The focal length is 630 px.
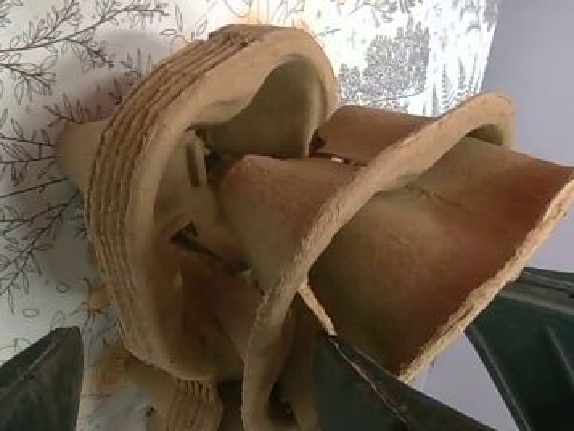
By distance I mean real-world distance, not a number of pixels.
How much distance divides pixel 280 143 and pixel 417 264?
0.086 metres

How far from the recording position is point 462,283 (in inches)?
5.26

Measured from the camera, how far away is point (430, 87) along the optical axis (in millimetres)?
491

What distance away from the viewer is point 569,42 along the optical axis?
0.602 meters

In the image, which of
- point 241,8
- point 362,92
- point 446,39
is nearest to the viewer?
point 241,8

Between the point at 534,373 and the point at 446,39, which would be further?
the point at 446,39

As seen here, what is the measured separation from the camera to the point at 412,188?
16.6cm

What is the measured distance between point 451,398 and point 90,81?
645 millimetres

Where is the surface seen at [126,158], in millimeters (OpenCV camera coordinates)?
(-41, -15, 159)

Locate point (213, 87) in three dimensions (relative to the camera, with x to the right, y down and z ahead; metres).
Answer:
(-0.020, -0.033, 0.166)

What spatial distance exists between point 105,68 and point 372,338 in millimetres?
133

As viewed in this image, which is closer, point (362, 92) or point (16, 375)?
point (16, 375)

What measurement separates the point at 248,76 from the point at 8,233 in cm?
9.3

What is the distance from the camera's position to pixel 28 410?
0.098 m

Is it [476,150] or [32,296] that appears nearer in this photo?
[476,150]

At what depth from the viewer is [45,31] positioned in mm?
190

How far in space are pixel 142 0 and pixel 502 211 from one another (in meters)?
0.144

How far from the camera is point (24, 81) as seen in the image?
0.617ft

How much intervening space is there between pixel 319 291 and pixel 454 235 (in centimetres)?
3.6

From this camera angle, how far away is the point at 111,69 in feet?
0.715

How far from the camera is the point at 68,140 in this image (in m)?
0.200

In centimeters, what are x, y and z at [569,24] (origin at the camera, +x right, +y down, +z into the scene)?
(24.4, -16.5, 60.0)

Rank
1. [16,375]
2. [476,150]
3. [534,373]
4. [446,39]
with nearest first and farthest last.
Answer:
[16,375] < [476,150] < [534,373] < [446,39]
